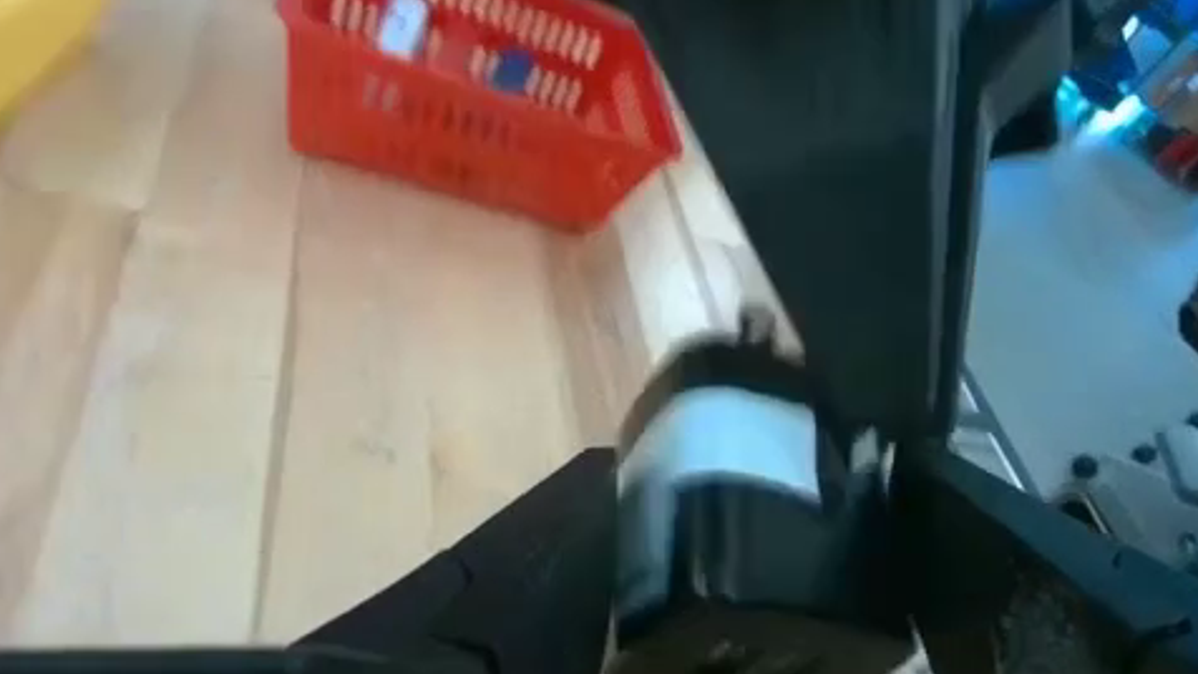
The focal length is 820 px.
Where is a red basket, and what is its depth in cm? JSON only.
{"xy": [542, 149], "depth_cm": 31.3}
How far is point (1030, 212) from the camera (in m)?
3.438
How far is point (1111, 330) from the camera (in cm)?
299.8
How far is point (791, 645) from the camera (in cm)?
9.0
